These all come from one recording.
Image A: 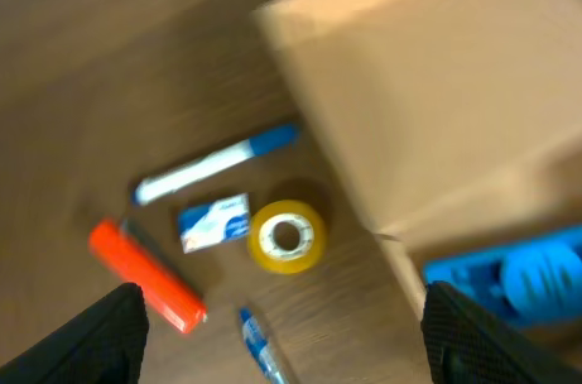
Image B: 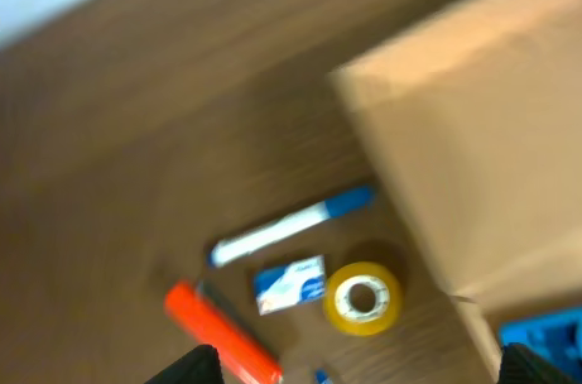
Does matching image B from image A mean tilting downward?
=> no
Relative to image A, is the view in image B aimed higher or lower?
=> higher
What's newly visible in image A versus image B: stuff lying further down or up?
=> down
